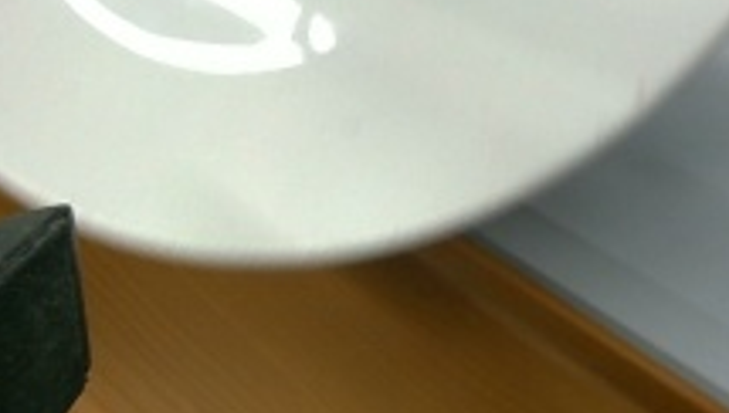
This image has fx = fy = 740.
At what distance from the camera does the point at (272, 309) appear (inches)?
around 7.6 inches

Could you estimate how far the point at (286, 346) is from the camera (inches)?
around 7.3 inches

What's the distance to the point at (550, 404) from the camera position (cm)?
around 15.6 centimetres

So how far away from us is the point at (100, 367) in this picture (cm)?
around 20.4 centimetres

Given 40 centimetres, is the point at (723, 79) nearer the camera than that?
yes

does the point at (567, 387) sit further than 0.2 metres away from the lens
no

